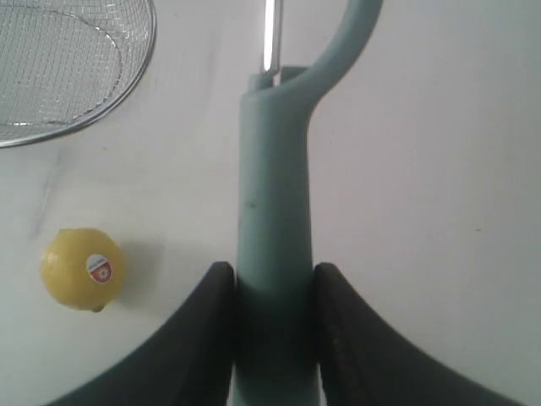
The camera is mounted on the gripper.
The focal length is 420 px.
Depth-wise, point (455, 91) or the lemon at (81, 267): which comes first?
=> The lemon at (81, 267) is closest.
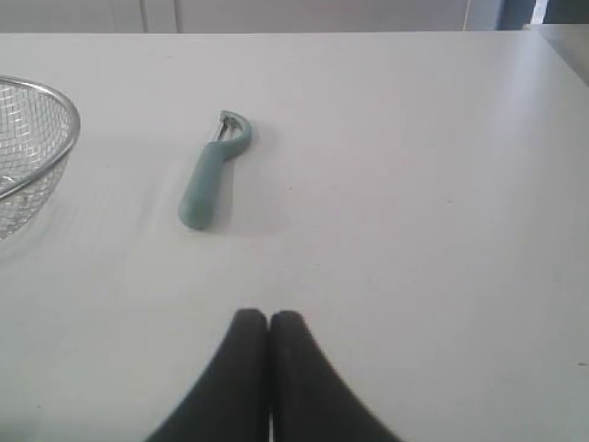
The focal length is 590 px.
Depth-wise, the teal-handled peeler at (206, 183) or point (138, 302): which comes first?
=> Point (138, 302) is closest.
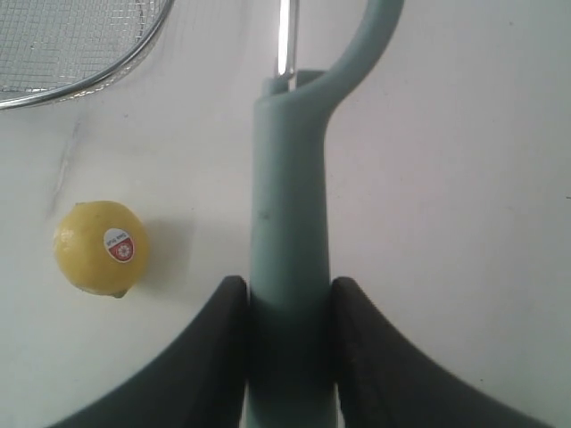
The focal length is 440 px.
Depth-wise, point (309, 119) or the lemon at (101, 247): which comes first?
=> Point (309, 119) is closest.
